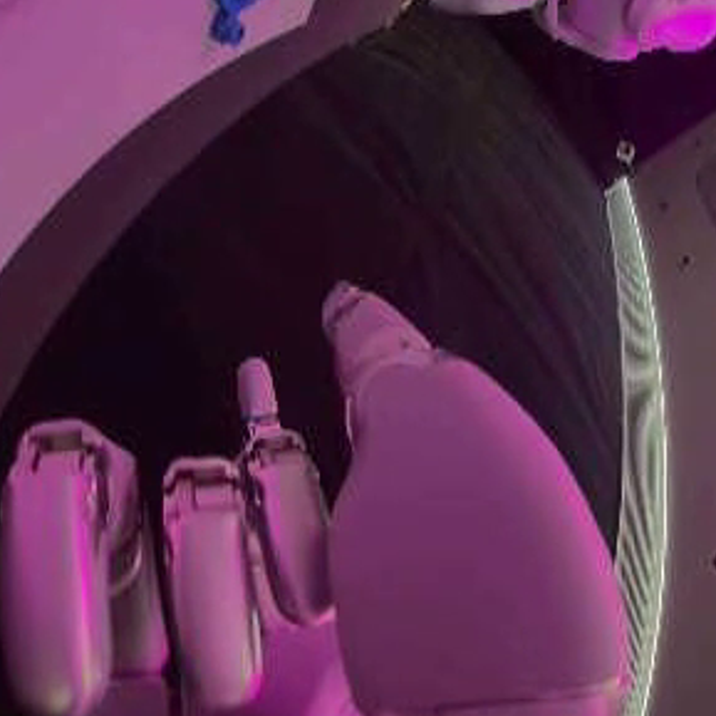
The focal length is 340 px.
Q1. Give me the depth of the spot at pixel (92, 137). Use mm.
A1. 152 mm

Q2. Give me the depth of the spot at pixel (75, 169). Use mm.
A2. 151 mm

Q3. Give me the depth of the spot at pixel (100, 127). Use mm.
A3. 154 mm

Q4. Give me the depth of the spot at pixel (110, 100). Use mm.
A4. 149 mm

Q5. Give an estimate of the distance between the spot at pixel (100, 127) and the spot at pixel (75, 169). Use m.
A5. 0.025 m

